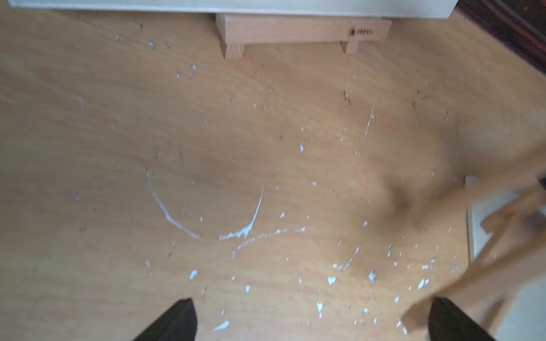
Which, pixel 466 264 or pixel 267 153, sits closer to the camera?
pixel 267 153

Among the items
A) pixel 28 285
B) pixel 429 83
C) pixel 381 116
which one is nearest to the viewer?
pixel 28 285

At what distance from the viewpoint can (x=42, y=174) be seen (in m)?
0.201

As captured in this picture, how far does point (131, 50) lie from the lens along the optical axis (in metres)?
0.239

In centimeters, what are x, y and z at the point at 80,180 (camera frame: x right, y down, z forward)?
(-14.1, 0.7, 20.7)

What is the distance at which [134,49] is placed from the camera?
240 mm

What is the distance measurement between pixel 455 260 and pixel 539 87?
52.4cm

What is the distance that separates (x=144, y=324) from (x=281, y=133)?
7.42 inches

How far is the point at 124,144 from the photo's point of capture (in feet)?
0.723

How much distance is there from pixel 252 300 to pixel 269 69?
0.717ft

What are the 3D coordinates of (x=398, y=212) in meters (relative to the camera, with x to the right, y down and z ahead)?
(0.156, 0.048, 0.288)

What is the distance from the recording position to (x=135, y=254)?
0.205 m

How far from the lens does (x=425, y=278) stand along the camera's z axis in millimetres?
279

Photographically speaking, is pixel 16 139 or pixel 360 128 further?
pixel 360 128

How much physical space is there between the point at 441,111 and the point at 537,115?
0.330 meters

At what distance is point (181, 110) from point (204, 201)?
3.18 inches

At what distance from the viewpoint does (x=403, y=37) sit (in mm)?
366

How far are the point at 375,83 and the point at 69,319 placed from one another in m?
0.370

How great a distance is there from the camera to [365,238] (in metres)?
0.267

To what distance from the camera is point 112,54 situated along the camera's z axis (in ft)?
0.767

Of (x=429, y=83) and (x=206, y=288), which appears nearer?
(x=206, y=288)

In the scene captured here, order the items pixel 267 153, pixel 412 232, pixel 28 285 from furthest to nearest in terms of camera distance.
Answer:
pixel 412 232 > pixel 267 153 > pixel 28 285

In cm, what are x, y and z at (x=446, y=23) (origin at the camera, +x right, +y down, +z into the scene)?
(32.1, -25.5, 42.0)
